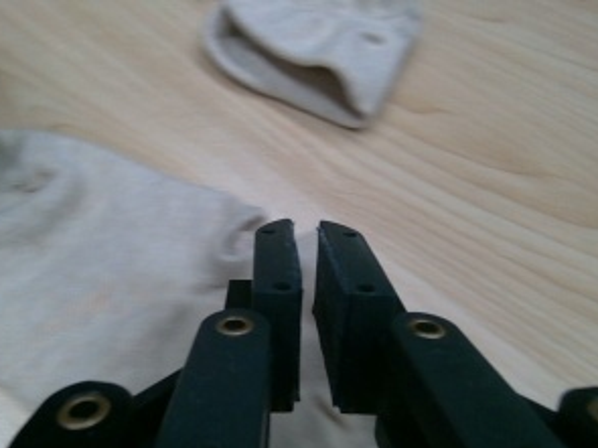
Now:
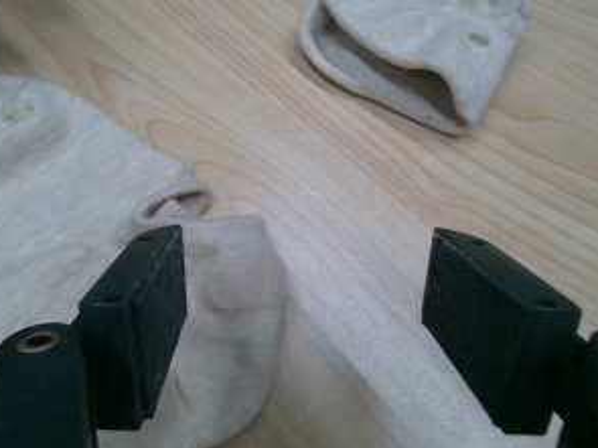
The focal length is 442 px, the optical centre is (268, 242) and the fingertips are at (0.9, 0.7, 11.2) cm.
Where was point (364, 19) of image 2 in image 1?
[264, 21]
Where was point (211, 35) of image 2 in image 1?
[118, 40]
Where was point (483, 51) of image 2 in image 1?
[376, 49]
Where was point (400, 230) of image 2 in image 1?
[303, 219]
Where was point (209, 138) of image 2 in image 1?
[114, 141]
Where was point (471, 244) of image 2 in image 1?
[342, 235]
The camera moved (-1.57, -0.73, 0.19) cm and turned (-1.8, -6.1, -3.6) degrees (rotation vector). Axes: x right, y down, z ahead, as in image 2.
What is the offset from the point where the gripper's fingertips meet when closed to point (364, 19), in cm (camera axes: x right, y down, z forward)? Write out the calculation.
In image 1: (264, 21)
Lens distortion: small
Corrected for the turn = (264, 21) rotated by (1.8, 6.1, 3.6) degrees = (326, 4)
Parallax in x = 326 − 364 = -38 px
Pixels from centre = 326 − 268 = 58 px
Depth = (focal length × move right − pixels from centre × move ahead) / parallax = (442 × (-1.57) − 58 × 0.19) / (-38) = (-693.94 − 11.02) / (-38) = -704.96 / (-38) = 18.6 cm
Right of the camera = (x − centre x) × depth / focal length = (364 − 268) × 18.6 / 442 = 4.0 cm
Down from the camera = (y − centre y) × depth / focal length = (19 − 242) × 18.6 / 442 = -9.4 cm
Offset = (right, down, depth) − fingertips = (4.0, -9.4, 18.6) − (0.9, 0.7, 11.2) = (3.1, -10.1, 7.4) cm
Between the fingers? no
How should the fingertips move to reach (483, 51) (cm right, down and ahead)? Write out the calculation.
In image 1: (376, 49)
Lens distortion: small
Corrected for the turn = (376, 49) rotated by (1.8, 6.1, 3.6) degrees = (443, 34)
Parallax in x = 443 − 483 = -40 px
Pixels from centre = 443 − 268 = 175 px
Depth = (focal length × move right − pixels from centre × move ahead) / parallax = (442 × (-1.57) − 175 × 0.19) / (-40) = (-693.94 − 33.25) / (-40) = -727.19 / (-40) = 18.2 cm
Right of the camera = (x − centre x) × depth / focal length = (483 − 268) × 18.2 / 442 = 8.9 cm
Down from the camera = (y − centre y) × depth / focal length = (51 − 242) × 18.2 / 442 = -7.9 cm
Offset = (right, down, depth) − fingertips = (8.9, -7.9, 18.2) − (0.9, 0.7, 11.2) = (8.0, -8.6, 7.0) cm
Between the fingers? no
